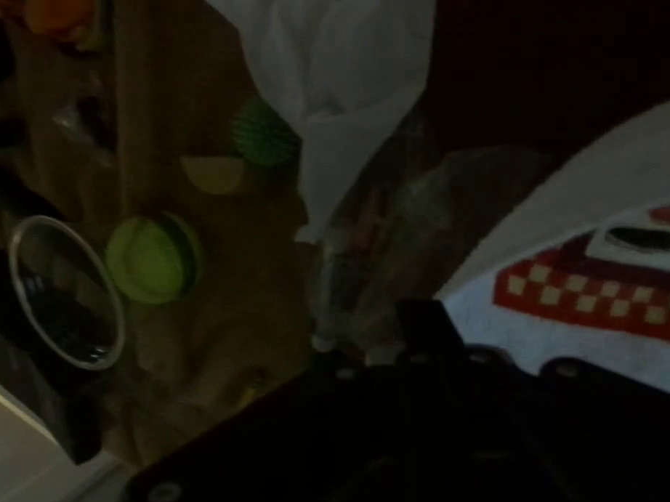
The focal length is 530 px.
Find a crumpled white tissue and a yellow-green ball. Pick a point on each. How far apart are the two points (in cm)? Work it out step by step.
Crumpled white tissue: at (346, 81), depth ≈ 25.1 cm
Yellow-green ball: at (149, 259), depth ≈ 34.1 cm
Offset in the image plane ≈ 14.8 cm
Depth offset = 34.1 - 25.1 = 9.0 cm
Total distance = √(offset in the image plane² + depth offset²) = √(14.8² + 9.0²) = 17.3 cm
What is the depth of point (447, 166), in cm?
24.3
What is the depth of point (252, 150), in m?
0.298
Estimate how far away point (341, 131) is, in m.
0.254
